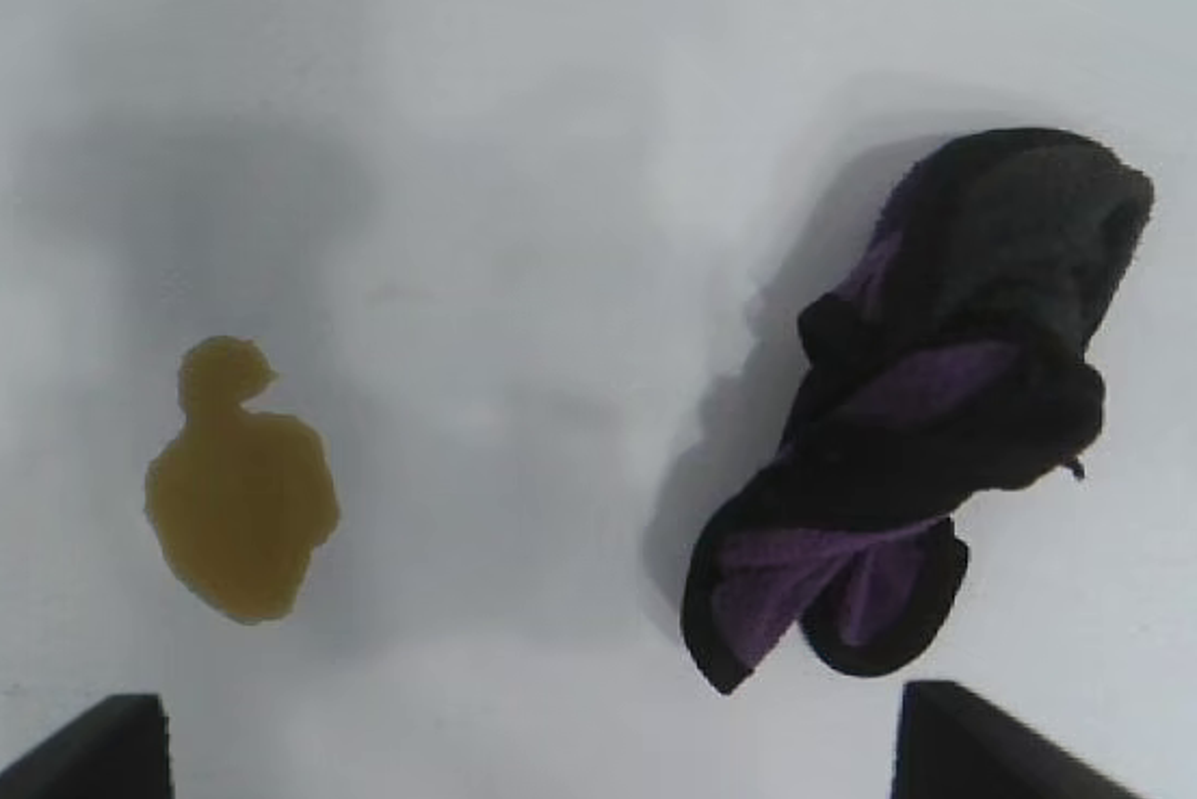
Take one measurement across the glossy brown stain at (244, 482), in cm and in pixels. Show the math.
Actual span ≈ 5.7 cm
Opposite edges: (162, 455), (339, 513)
Span in pixels = √((339 - 162)² + (513 - 455)²) = 186 px
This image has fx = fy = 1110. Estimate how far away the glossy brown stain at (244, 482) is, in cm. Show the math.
Depth = focal length · actual span / span in pixels = 1110 · 5.7 / 186 = 34.0 cm
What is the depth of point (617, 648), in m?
0.294
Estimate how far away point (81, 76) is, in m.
0.336
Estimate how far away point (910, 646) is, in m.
0.261
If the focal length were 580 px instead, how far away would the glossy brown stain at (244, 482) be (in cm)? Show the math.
Depth = focal length · actual span / span in pixels = 580 · 5.7 / 186 = 17.8 cm
